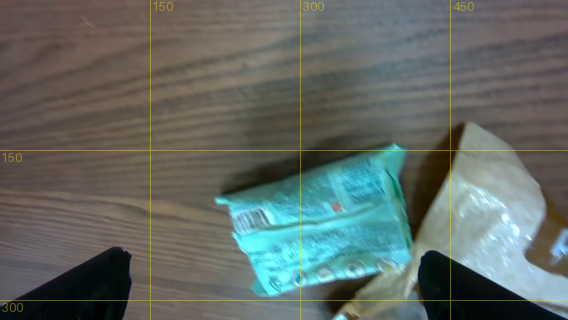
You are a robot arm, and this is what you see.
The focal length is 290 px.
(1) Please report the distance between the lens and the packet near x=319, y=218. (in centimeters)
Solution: around 17.9cm
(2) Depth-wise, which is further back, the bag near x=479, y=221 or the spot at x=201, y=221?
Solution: the spot at x=201, y=221
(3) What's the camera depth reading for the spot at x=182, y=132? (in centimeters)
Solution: around 20.8cm
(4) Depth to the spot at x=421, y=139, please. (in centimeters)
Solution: around 17.9cm
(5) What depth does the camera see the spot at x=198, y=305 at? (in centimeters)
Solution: around 24.8cm
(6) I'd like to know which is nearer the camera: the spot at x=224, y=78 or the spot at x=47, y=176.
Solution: the spot at x=224, y=78
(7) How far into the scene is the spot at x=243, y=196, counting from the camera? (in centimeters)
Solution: around 19.2cm
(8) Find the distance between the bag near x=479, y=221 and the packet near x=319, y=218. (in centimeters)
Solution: around 8.4cm
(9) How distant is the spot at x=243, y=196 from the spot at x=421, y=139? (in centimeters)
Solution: around 11.9cm
